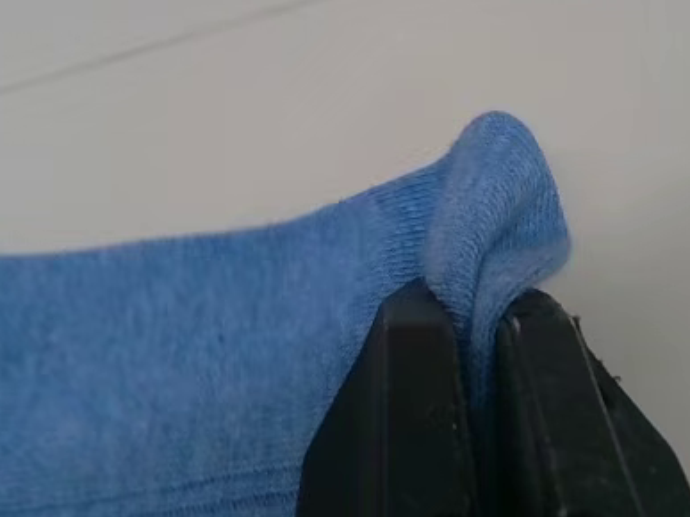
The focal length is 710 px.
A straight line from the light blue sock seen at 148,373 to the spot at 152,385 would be 0.2 cm long.
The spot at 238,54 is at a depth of 16.5 cm.
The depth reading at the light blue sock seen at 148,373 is 10.2 cm.
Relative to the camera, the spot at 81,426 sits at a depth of 10.1 cm.
